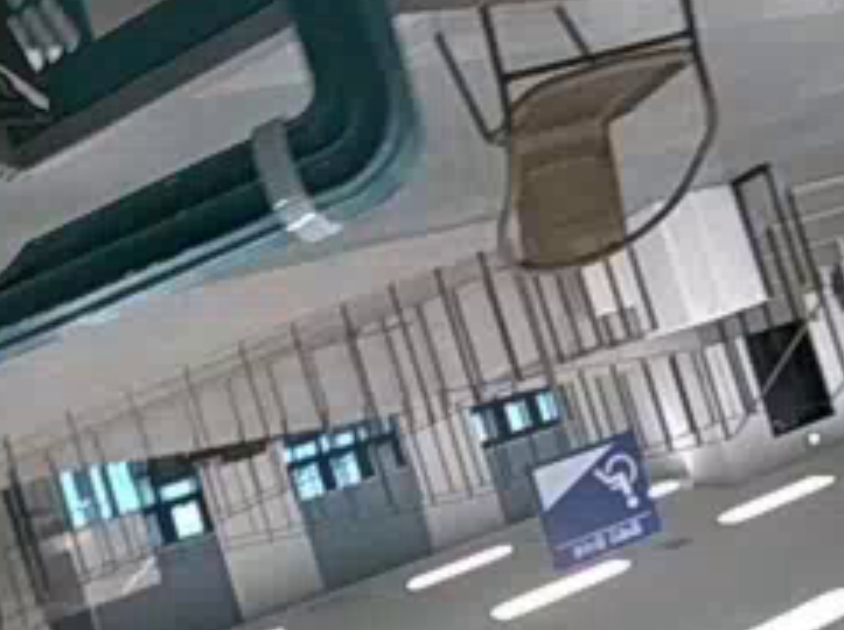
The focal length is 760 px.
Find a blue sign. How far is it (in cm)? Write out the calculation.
Position in the image: (600, 516)
Edge pixels: (543, 519), (645, 482)
Apparent span = sqrt((645 - 543)**2 + (519 - 482)**2) = 109 px
Physical span ~ 55.5 cm
Depth = focal length * physical span / apparent span = 760 * 55.5 / 109 = 387.0 cm
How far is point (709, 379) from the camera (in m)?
6.458
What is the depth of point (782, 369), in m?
6.172
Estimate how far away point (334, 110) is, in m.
0.098
